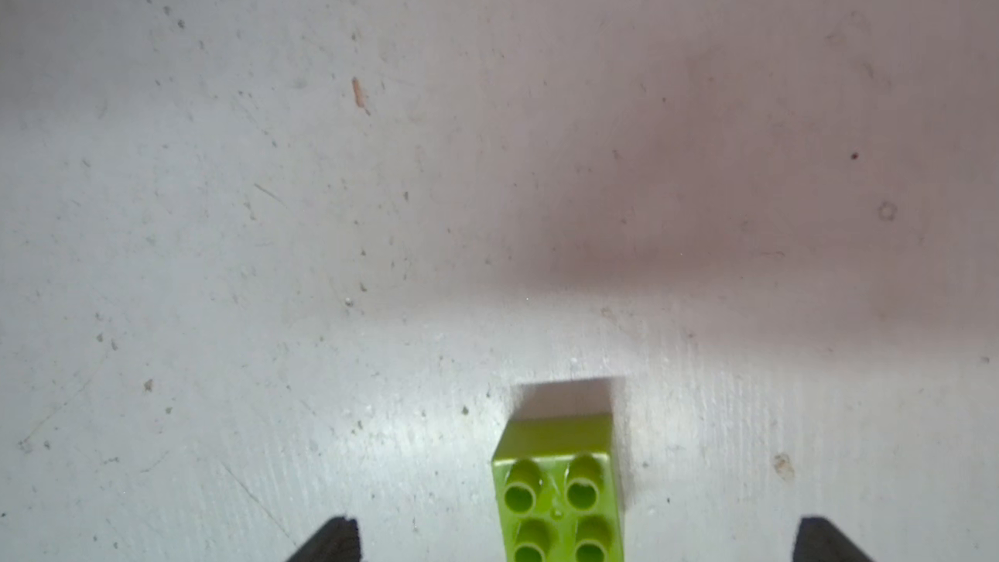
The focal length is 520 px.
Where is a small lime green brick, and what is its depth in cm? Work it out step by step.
Pixel: (550, 463)
Edges: (497, 500), (617, 491)
Size in the image = √((617 - 497)² + (500 - 491)²) = 120 px
Physical size ≈ 3.0 cm
Depth = focal length × physical size / size in the image = 520 × 3.0 / 120 = 13.0 cm
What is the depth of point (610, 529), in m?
0.134
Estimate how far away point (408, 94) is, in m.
0.140
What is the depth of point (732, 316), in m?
0.141
